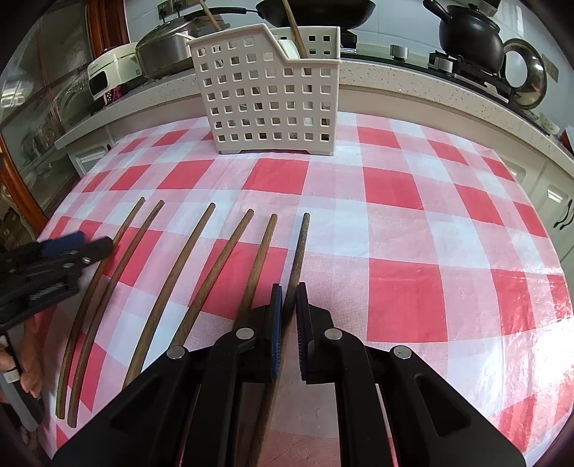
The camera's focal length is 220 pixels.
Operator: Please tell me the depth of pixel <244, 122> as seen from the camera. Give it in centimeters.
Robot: About 21.6 cm from the camera.
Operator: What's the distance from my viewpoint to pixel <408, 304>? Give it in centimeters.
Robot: 12.1 cm.
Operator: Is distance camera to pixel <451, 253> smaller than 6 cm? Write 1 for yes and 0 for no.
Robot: 0
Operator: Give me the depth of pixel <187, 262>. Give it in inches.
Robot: The depth is 6.0 in.
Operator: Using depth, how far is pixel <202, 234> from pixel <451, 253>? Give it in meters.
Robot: It's about 0.201 m.
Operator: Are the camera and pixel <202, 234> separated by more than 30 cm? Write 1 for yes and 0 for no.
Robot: 0
